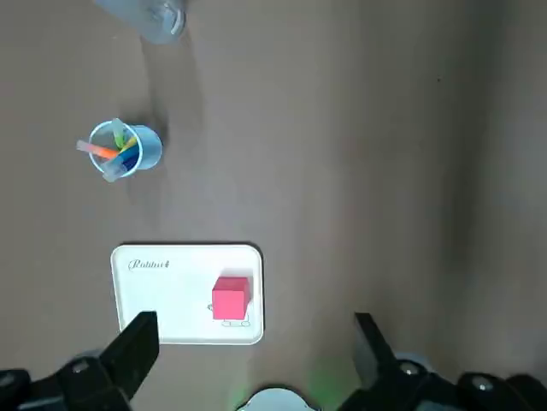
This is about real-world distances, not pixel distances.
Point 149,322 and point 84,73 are 24.8 inches apart.
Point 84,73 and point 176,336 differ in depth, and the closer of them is point 84,73.
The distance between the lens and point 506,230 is 24.9 inches.
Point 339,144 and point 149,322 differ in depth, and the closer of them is point 149,322.
